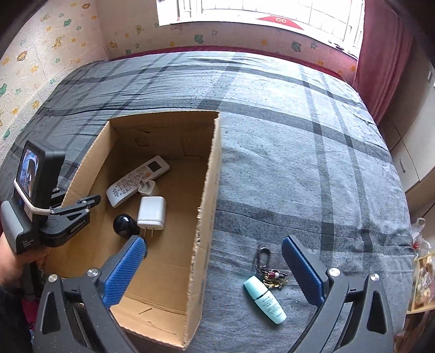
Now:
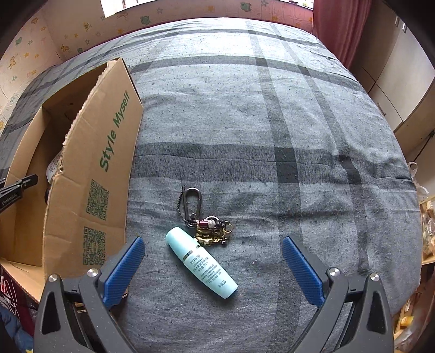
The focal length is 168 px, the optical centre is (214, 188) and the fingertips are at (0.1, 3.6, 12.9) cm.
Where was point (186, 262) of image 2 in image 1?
[258, 300]
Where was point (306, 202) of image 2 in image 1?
[334, 265]
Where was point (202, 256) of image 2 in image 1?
[270, 297]
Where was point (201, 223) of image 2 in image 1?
[270, 274]
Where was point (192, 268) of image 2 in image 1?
[262, 304]
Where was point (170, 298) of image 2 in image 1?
[239, 323]
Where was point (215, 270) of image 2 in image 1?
[276, 306]
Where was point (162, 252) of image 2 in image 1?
[238, 292]
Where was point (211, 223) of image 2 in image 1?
[276, 275]
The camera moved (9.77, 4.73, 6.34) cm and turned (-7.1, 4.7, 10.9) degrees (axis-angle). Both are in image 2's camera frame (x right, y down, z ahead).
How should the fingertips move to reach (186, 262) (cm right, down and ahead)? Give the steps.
Match in image 1: (258, 300)
Lens distortion: too large to triangulate
Estimated depth ~ 14.6 cm
Right of the camera ~ -2.6 cm
Down from the camera ~ 7.0 cm
From the fingertips = (right, down, depth) - fingertips = (-2.6, 7.0, 14.6) - (0.1, 3.6, 12.9) = (-2.7, 3.4, 1.7) cm
Would the fingertips close on that exact spot? no
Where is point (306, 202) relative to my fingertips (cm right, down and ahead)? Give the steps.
Match in image 1: (334, 265)
Lens distortion: too large to triangulate
Estimated depth ~ 17.6 cm
Right of the camera ~ 10.9 cm
Down from the camera ~ 1.7 cm
From the fingertips = (right, down, depth) - fingertips = (10.9, 1.7, 17.6) - (0.1, 3.6, 12.9) = (10.8, -1.9, 4.7) cm
Would the fingertips close on that exact spot? no
